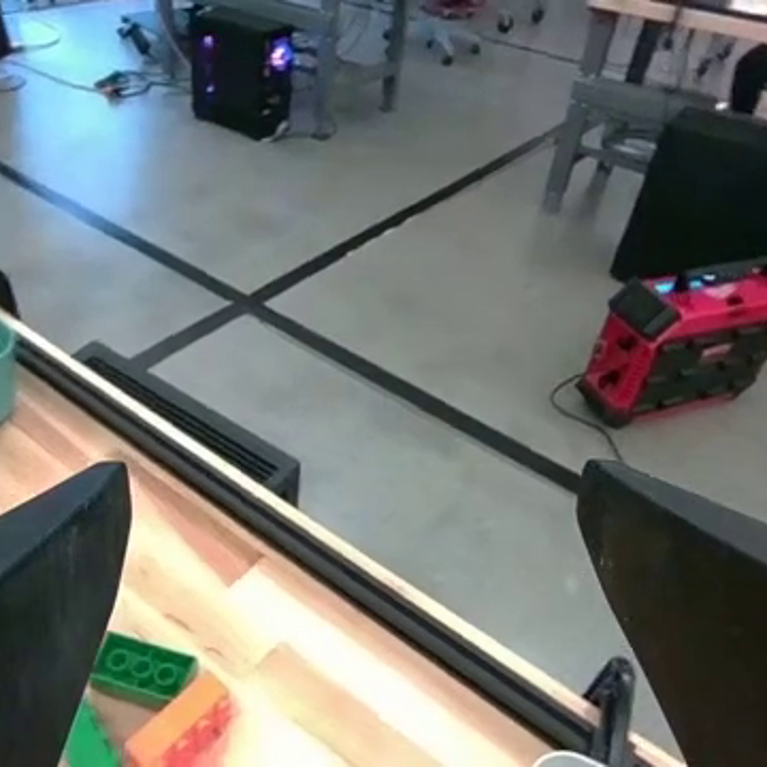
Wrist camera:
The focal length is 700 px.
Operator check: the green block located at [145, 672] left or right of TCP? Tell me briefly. Hmm, left.
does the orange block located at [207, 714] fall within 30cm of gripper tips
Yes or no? no
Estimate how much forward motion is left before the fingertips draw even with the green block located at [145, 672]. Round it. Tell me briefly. Approx. 26cm.
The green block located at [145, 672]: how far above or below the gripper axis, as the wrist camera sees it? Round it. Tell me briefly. Roughly 28cm down.
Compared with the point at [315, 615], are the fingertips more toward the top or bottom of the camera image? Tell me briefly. The fingertips are closer to the top edge than the point at [315, 615].
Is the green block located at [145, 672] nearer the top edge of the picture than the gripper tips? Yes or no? No.
